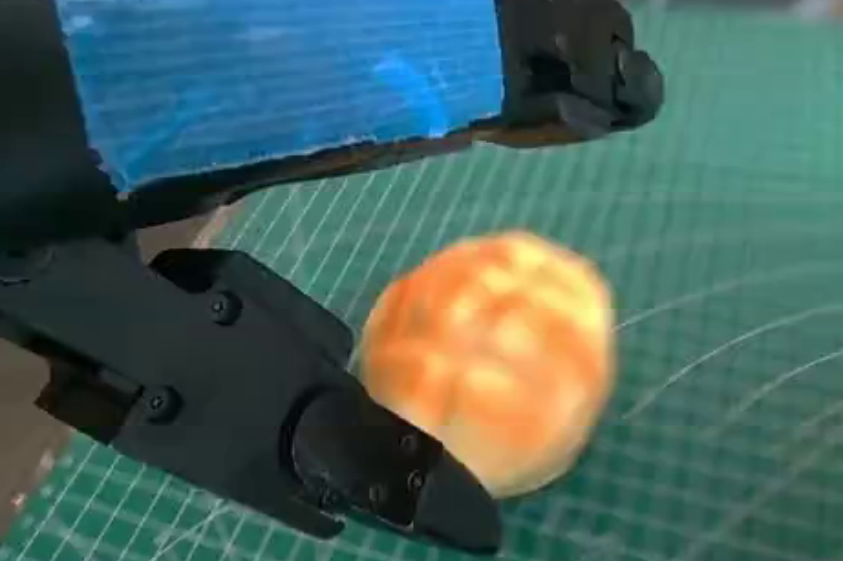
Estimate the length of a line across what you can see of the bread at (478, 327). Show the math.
Physical span ≈ 6.4 cm
Edge pixels: (411, 272), (595, 422)
Apparent span = sqrt((595 - 411)^2 + (422 - 272)^2) = 237 px
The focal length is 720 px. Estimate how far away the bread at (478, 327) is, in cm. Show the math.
Distance = focal length * physical span / apparent span = 720 * 6.4 / 237 = 19.4 cm
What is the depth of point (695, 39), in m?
0.343
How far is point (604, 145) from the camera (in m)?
0.300
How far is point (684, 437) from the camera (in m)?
0.216
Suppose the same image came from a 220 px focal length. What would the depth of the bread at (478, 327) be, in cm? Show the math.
Distance = focal length * physical span / apparent span = 220 * 6.4 / 237 = 5.9 cm
